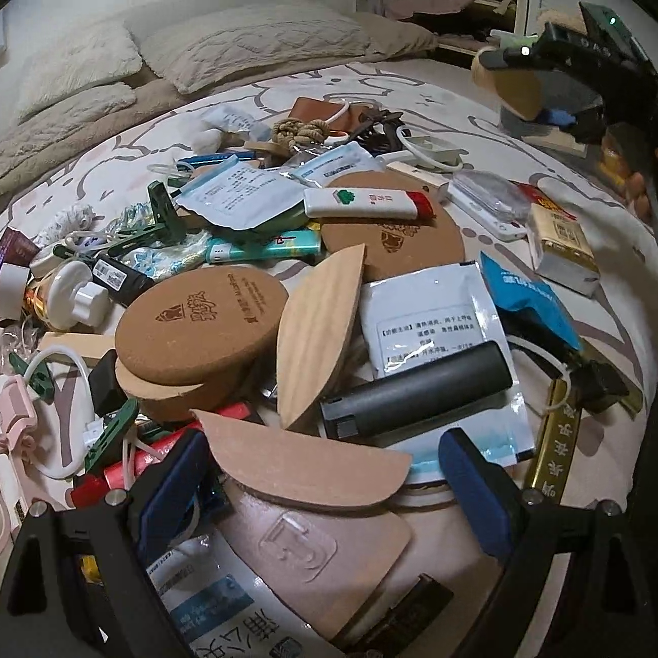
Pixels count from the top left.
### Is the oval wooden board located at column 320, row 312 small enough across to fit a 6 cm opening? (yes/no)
Yes.

